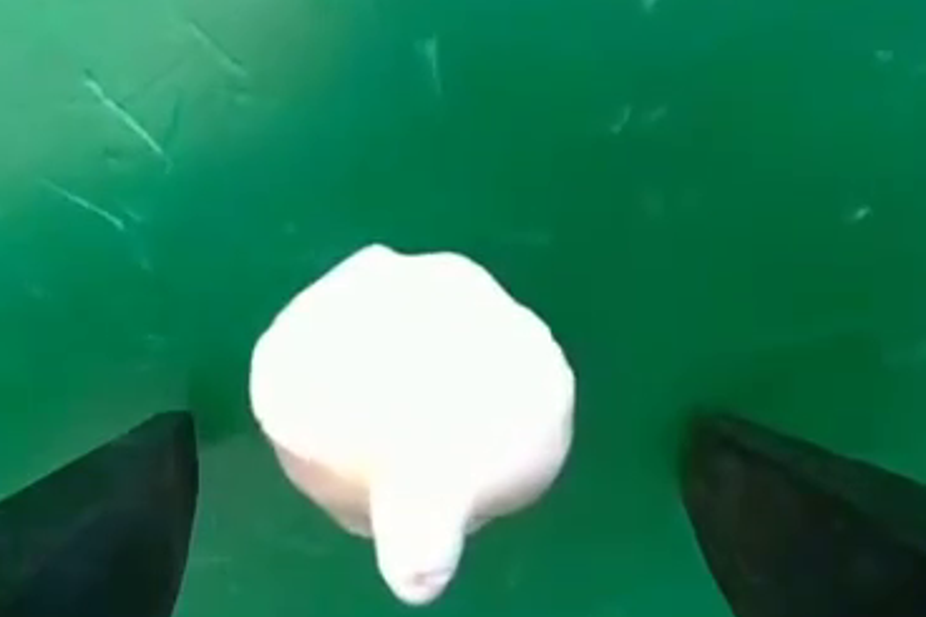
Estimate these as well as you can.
<question>What's the straight-line gap from fingertip to the whitish garlic bulb at <413, 409> in millimeters? A rough figure will do.</question>
<answer>27</answer>
